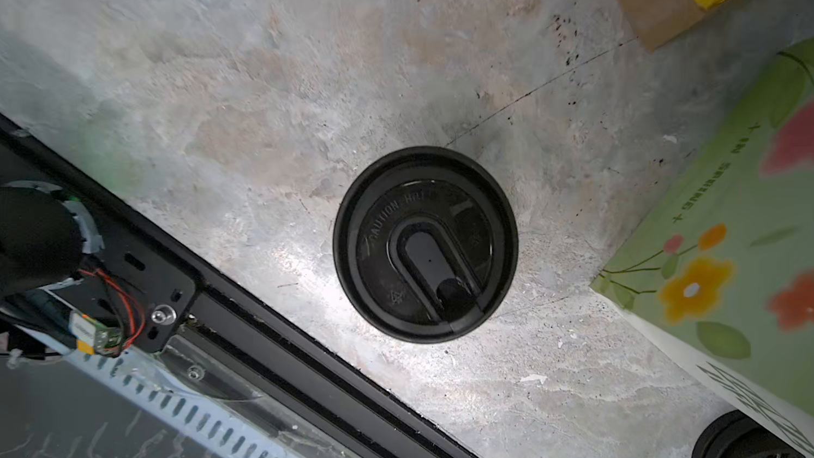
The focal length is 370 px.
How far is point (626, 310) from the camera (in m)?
0.247
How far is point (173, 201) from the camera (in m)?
0.270
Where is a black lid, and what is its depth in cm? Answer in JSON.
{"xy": [425, 236], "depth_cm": 16.2}
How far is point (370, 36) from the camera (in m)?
0.253
